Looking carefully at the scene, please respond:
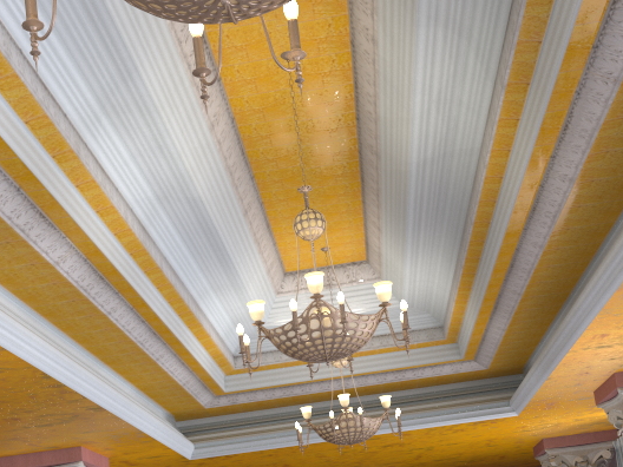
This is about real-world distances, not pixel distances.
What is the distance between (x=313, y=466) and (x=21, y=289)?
8.11m

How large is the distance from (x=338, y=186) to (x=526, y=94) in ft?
10.9

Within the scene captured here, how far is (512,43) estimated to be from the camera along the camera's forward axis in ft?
18.1

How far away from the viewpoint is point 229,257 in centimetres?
902

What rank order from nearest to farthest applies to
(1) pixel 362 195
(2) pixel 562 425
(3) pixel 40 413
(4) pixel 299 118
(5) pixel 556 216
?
(5) pixel 556 216
(4) pixel 299 118
(3) pixel 40 413
(1) pixel 362 195
(2) pixel 562 425

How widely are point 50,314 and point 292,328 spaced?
249cm

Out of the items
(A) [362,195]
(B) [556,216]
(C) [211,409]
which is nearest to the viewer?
(B) [556,216]

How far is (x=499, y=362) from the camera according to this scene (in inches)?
459

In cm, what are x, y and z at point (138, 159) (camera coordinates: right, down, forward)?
(-115, -47, 688)

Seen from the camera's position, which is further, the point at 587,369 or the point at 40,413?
the point at 587,369

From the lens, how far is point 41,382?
737 centimetres

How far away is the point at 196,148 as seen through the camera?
7.20m

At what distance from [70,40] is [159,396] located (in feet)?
20.5

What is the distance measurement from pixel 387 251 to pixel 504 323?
1.34 m

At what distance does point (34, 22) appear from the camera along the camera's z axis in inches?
104

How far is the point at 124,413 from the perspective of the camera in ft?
29.7

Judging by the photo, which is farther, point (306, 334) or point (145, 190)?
point (145, 190)

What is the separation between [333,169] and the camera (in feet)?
28.8

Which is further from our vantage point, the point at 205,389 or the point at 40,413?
the point at 205,389

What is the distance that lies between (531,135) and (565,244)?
186cm

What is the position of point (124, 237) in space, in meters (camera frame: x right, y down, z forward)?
(-1.33, 0.03, 7.23)

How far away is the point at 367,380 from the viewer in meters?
11.9

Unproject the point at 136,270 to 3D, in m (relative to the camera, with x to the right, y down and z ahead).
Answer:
(-1.35, 0.29, 7.79)
